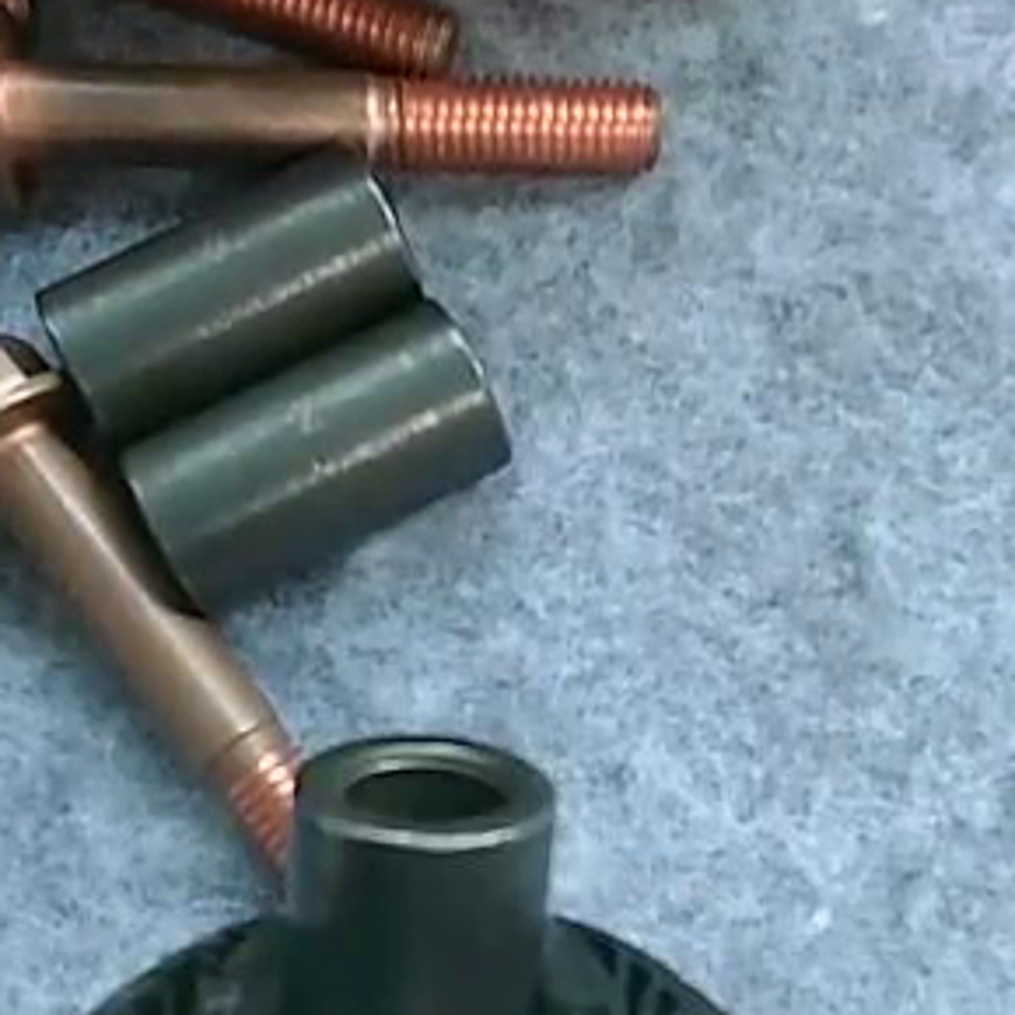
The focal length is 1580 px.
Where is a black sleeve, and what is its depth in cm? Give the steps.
Position in the image: (414, 866)
Edge pixels: (301, 1000), (532, 1009)
Size in the image = √((532 − 301)² + (1009 − 1000)²) = 231 px
Actual size ≈ 1.6 cm
Distance = focal length × actual size / size in the image = 1580 × 1.6 / 231 = 10.9 cm
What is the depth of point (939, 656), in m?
0.16
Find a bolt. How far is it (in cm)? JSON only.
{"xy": [99, 554], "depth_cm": 14.8}
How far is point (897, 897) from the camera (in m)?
0.16
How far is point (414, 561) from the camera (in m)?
0.16
